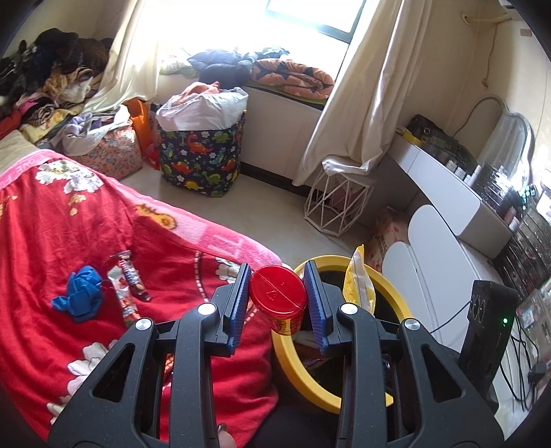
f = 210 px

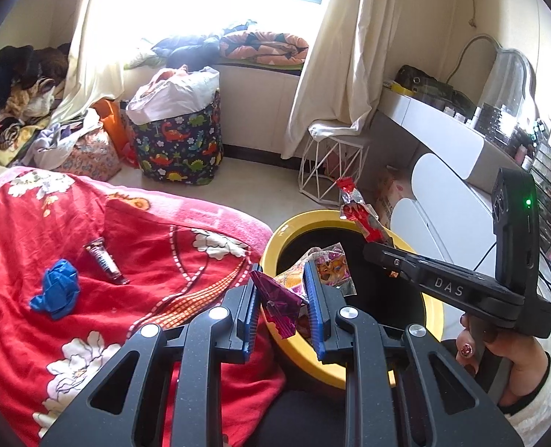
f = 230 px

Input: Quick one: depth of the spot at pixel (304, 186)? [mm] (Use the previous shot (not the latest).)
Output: 1450mm
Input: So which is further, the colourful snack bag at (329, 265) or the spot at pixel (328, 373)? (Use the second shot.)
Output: the spot at pixel (328, 373)
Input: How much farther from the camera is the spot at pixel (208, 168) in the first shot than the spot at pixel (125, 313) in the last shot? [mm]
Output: 911mm
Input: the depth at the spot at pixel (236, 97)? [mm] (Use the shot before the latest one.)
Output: 1017mm
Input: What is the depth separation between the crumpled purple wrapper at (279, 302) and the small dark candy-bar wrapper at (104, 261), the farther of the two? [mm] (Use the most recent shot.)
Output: 112mm
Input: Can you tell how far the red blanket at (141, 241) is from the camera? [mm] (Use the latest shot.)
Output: 263mm
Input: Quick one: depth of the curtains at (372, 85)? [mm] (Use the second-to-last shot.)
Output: 899mm
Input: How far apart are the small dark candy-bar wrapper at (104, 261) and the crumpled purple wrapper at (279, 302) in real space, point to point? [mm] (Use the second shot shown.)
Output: 236mm
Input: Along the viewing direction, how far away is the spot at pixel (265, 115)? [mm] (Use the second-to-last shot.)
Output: 1280mm
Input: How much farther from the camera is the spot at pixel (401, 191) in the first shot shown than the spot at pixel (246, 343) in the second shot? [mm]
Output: 1234mm
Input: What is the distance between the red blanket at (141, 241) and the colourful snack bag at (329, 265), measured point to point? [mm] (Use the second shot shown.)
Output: 246mm
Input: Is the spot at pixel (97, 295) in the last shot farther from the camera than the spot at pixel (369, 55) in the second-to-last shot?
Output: no
